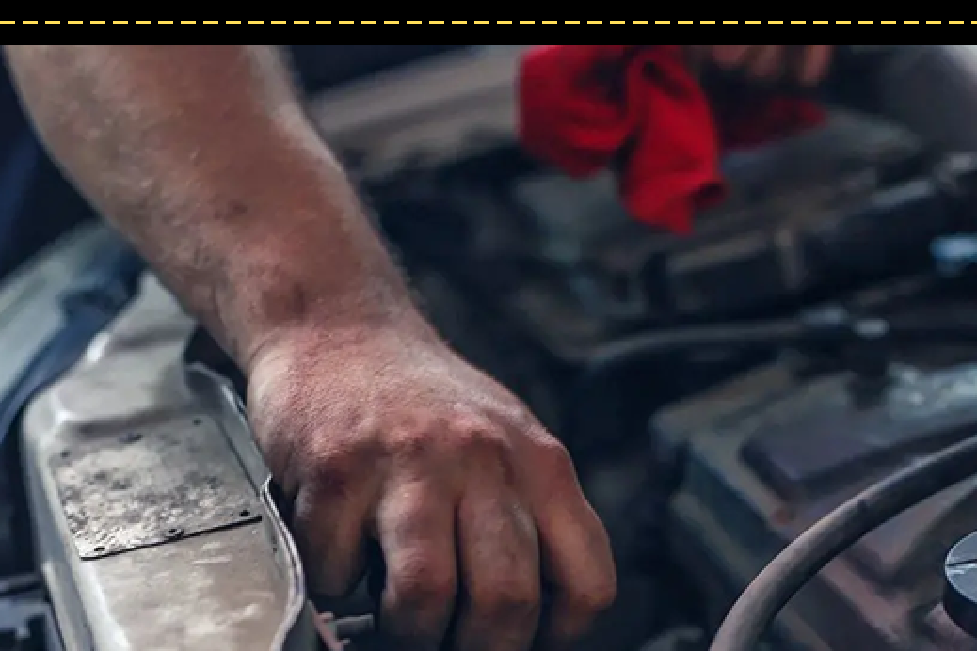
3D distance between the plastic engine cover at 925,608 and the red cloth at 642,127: 29.1 cm.
